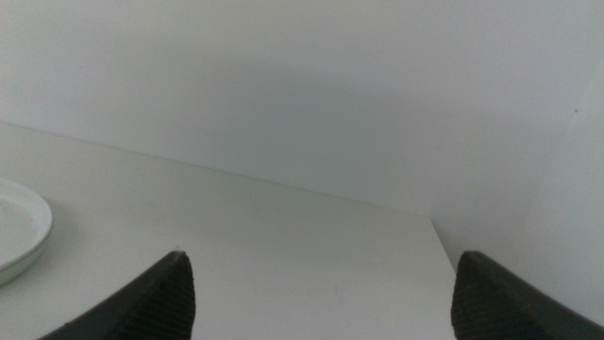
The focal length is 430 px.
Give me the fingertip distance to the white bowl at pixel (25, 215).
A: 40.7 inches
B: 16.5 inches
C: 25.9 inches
B
